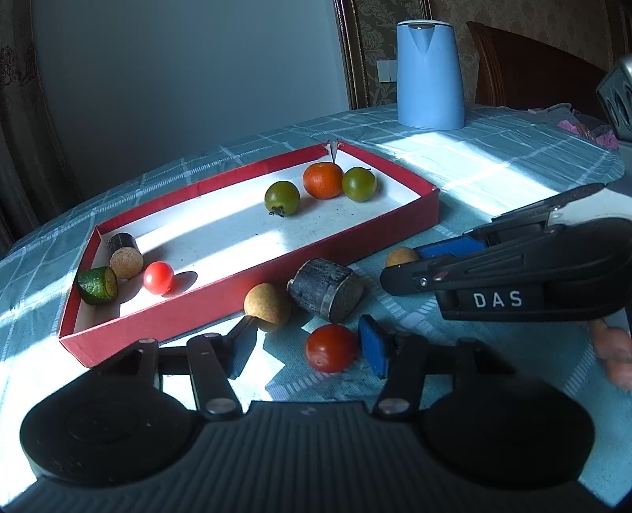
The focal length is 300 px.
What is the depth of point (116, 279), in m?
0.23
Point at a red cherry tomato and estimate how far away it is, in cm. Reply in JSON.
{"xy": [158, 273], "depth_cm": 20.8}
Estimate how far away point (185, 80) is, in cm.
92.8
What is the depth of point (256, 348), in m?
0.17
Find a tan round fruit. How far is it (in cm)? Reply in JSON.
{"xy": [400, 255], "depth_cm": 18.3}
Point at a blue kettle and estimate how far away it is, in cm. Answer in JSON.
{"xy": [429, 68], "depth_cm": 45.6}
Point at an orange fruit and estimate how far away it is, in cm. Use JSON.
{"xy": [323, 177], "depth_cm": 29.5}
